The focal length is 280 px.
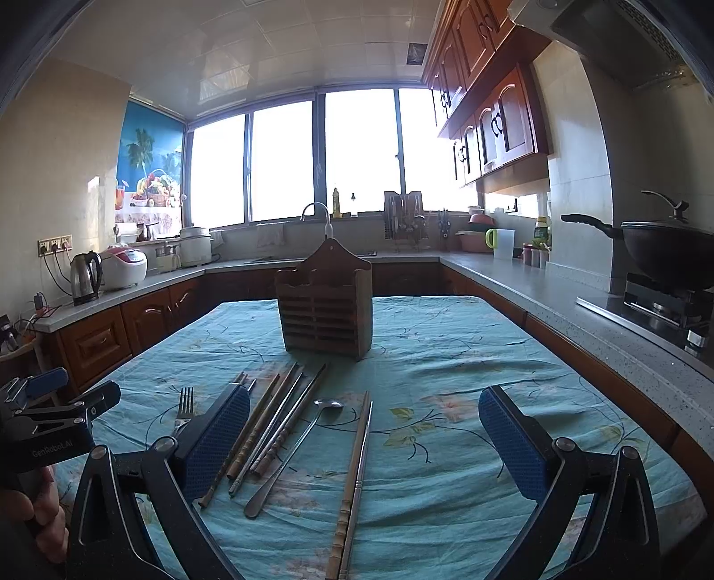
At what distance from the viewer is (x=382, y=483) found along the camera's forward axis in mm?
190

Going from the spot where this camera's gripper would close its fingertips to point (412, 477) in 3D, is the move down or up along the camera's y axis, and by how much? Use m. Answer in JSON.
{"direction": "down", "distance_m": 0.105}

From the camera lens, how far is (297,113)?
1.901 metres

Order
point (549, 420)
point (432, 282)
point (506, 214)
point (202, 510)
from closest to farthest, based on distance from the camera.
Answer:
point (202, 510) < point (549, 420) < point (432, 282) < point (506, 214)

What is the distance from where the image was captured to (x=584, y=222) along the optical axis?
0.499m

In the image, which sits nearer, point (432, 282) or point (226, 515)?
point (226, 515)

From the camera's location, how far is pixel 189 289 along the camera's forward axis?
1378 millimetres

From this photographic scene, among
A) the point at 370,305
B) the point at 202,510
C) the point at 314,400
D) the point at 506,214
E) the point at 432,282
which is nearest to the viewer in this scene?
the point at 202,510

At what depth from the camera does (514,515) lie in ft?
0.444

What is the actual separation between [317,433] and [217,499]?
0.123 metres

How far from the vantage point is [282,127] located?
1941 mm

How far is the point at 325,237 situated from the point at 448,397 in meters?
1.676

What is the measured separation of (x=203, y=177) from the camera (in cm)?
205.3

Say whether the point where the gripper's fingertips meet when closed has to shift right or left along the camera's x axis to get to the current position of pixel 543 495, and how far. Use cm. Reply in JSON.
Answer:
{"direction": "right", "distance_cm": 4.9}

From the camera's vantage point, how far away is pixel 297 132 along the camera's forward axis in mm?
1951

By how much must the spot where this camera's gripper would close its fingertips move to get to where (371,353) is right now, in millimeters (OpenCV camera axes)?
(14, 39, 313)

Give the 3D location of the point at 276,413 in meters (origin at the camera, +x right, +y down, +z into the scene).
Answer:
(-0.098, 0.121, 0.283)

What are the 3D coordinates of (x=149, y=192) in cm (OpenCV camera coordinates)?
(-171.3, -91.0, 157.1)

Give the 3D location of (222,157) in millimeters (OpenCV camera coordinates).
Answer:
(-1273, -1353, 2004)

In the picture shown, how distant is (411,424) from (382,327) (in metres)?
0.305

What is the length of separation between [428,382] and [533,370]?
0.163 m

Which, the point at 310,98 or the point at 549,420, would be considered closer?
the point at 549,420

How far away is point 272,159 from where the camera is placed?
2.022 meters

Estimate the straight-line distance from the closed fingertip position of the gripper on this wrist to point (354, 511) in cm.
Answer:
11.9

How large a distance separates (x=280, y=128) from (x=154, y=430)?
244.9cm

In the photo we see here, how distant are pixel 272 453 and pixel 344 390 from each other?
13.6cm

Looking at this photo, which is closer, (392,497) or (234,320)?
(392,497)
